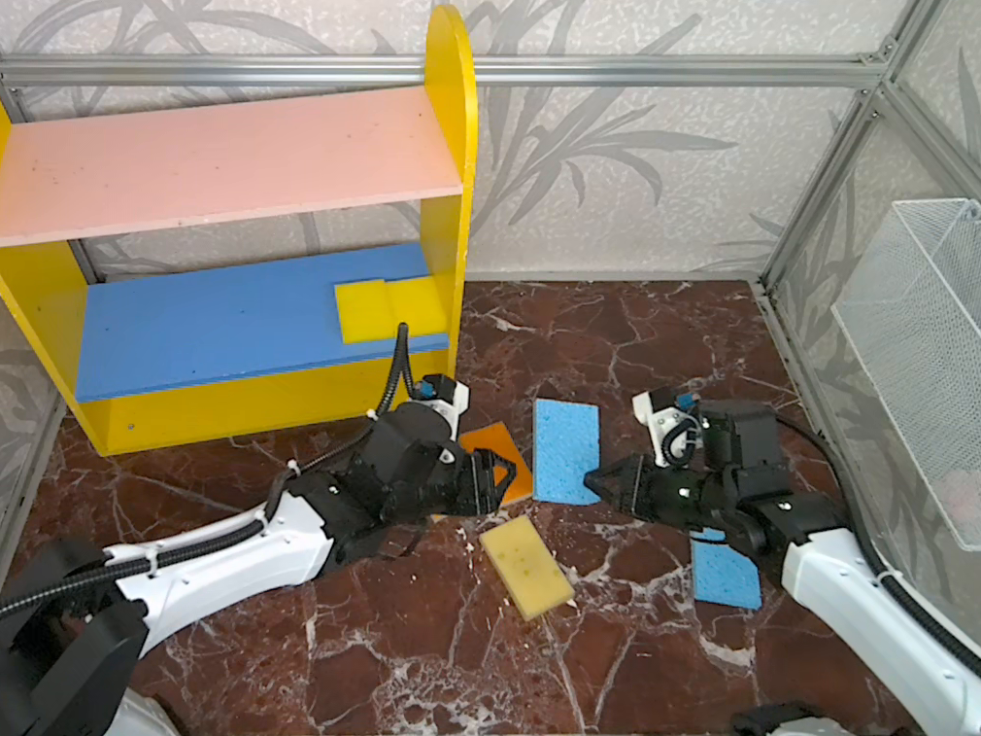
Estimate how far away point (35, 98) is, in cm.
101.0
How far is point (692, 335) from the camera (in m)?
1.169
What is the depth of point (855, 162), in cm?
105.9
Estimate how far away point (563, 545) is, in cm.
93.5
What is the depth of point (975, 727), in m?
0.428
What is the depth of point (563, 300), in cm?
121.5
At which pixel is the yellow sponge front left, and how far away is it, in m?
(366, 315), 0.963 m
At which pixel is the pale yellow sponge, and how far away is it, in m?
(518, 558), 0.902 m
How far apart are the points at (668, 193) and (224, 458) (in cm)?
81.0
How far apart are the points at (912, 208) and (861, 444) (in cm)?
40.8
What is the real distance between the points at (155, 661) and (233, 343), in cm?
39.7
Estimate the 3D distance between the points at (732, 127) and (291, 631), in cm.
94.0
